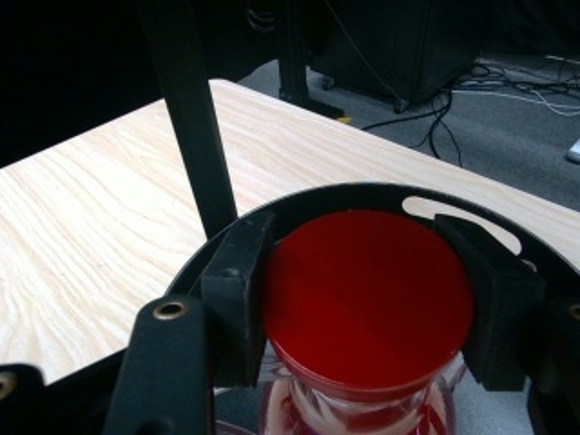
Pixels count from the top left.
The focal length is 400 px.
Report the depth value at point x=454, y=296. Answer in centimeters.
7.6 cm

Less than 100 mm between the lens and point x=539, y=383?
Yes

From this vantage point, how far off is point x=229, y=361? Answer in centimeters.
7.5 cm

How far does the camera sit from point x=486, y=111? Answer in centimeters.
167.7 cm

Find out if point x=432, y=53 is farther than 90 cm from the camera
Yes

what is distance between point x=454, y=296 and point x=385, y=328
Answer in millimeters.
16 mm

